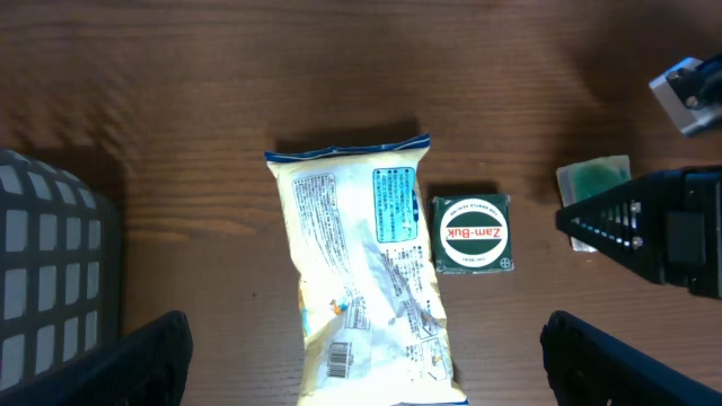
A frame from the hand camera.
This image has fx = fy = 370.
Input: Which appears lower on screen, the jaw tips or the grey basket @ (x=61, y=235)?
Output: The jaw tips are lower in the photo.
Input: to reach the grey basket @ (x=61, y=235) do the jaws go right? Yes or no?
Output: no
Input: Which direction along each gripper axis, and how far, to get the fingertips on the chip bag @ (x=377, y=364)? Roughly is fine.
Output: I'd say 1 centimeter to the right, 15 centimeters down and 12 centimeters forward.
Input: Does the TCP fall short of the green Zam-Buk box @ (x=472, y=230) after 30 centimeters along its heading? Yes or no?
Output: no
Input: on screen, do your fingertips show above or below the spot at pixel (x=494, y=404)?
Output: In the frame, the fingertips are above the spot at pixel (x=494, y=404).
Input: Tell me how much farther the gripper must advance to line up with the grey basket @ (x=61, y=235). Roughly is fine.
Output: About 13 centimeters.
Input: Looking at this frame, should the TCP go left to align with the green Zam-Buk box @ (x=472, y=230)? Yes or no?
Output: no
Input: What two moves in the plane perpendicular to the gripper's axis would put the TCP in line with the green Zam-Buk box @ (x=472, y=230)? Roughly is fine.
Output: Aligning the claw with the green Zam-Buk box @ (x=472, y=230) in gripper coordinates takes 9 centimeters right and 8 centimeters down.
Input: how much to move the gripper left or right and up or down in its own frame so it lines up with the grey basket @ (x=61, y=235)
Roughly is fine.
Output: To center the grey basket @ (x=61, y=235) on the tool axis, the gripper moves 20 centimeters left and 5 centimeters down.
